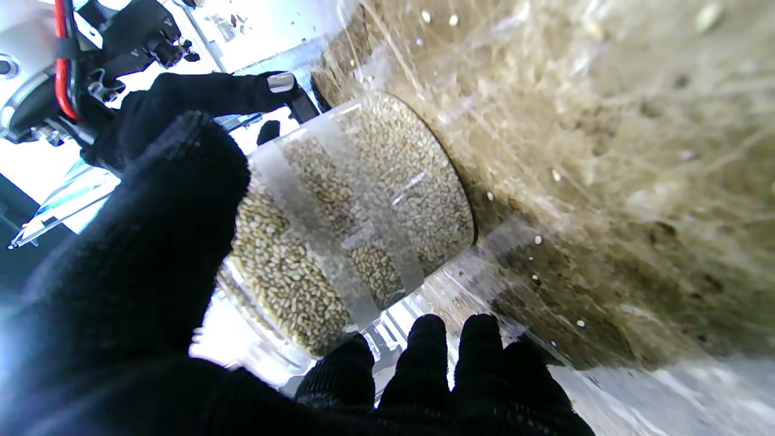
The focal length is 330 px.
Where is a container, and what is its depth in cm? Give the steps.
Position in the image: (356, 221)
Opposite edges: (229, 299), (438, 142)
Apparent size = sqrt((438 - 229)**2 + (299 - 142)**2) = 261 px
Physical size ~ 8.1 cm
Distance = focal length * physical size / apparent size = 330 * 8.1 / 261 = 10.2 cm
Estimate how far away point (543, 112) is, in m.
0.070
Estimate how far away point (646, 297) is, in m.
0.074
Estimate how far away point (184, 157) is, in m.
0.064
